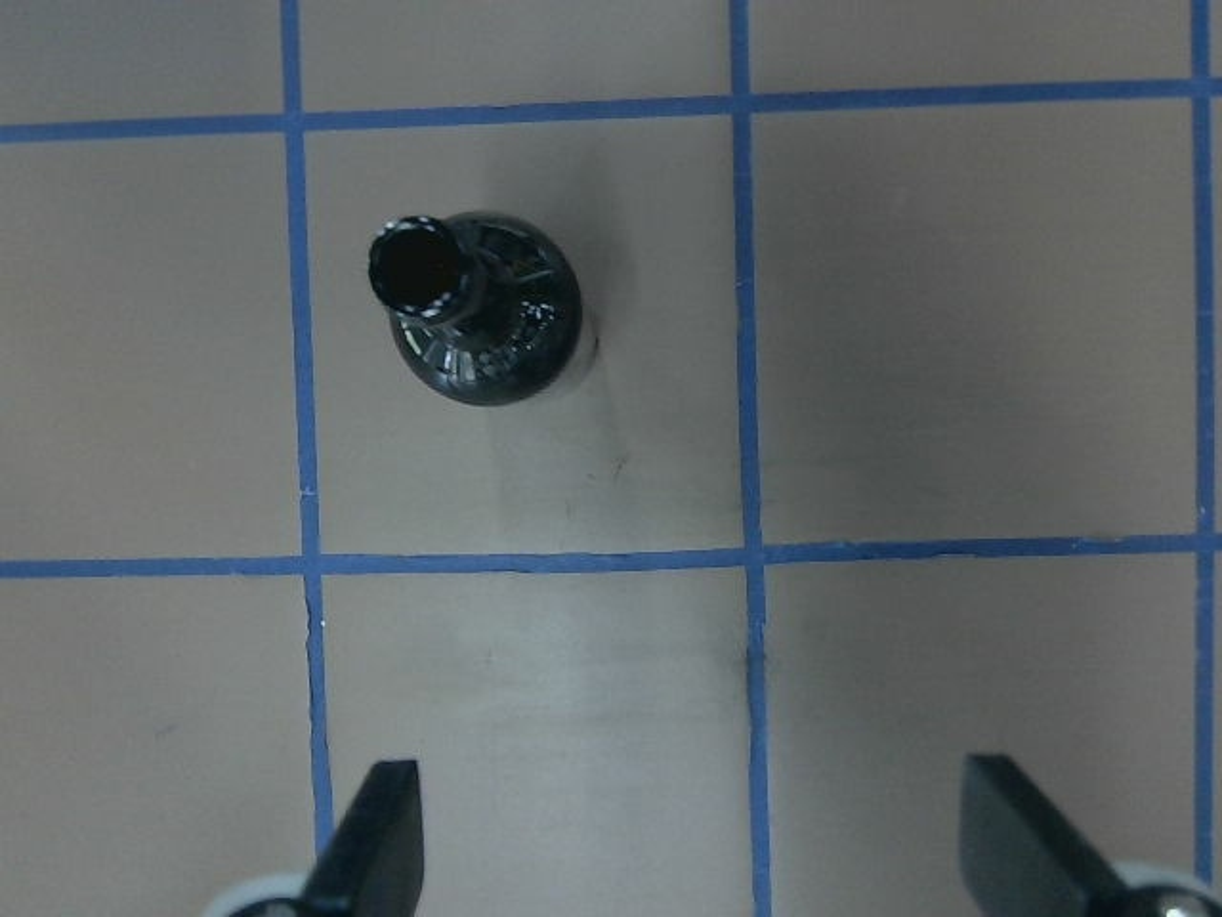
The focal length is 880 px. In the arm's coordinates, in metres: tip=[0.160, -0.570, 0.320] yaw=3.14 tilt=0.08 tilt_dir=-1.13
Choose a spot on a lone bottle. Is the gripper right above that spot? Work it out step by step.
Lone bottle: pixel (466, 314)
Going straight down, the gripper lands at: (659, 547)
Offset right in the picture ≈ -0.055 m
Offset up in the picture ≈ 0.095 m
Picture right, in the arm's axes = (cos(yaw), sin(yaw)) = (cos(3.14), sin(3.14)) = (-1.000, 0.002)
Picture up, in the arm's axes = (-sin(yaw), cos(yaw)) = (-0.002, -1.000)
Move = offset right × picture right + offset up × picture up = -0.055 × (-1.000, 0.002) + 0.095 × (-0.002, -1.000) = (0.055, -0.095) m
New position = tip + move = (0.160, -0.570) + (0.055, -0.095) = (0.215, -0.665) m
Length of the move = √(0.055² + (-0.095)²) = 0.110 m
Lined up (within 0.02 m)? 0.110 ≥ 0.02, so no
